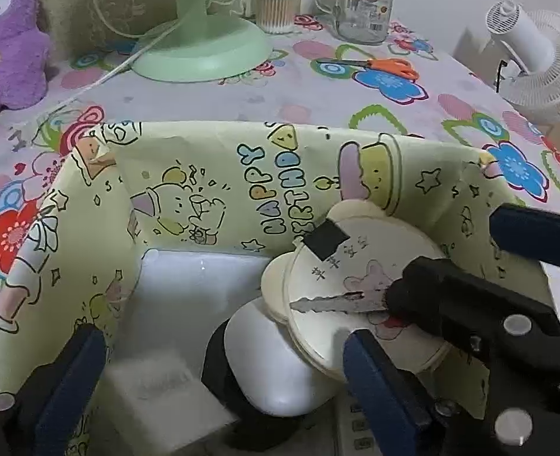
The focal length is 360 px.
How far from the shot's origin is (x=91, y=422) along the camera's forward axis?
14.2 centimetres

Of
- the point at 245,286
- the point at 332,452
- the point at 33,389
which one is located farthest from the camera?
the point at 245,286

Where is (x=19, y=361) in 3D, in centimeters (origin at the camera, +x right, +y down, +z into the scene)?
(-8.2, 4.3, 8.8)

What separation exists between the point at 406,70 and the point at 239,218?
1.138 ft

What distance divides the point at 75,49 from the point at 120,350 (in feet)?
1.421

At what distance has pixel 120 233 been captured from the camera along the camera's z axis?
16.6cm

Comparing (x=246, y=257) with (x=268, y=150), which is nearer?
(x=268, y=150)

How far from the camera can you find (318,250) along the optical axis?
5.80 inches

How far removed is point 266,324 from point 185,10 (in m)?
0.359

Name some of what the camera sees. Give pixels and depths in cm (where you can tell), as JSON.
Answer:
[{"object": "white fan", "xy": [542, 69]}, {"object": "white pod", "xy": [271, 369], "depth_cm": 13.4}, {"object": "white charger block", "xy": [168, 402], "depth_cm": 12.7}, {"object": "cream round case", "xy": [359, 287], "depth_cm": 13.8}, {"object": "yellow cartoon-print box", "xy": [195, 187], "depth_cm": 16.5}]

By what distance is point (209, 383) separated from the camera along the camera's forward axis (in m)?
0.150

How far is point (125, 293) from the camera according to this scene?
174mm

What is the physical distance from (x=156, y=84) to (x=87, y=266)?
277 mm

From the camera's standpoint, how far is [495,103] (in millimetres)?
386

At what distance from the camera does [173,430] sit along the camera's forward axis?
4.64 inches

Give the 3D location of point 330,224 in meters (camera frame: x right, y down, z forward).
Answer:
(0.022, -0.002, 0.155)

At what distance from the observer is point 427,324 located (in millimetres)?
123
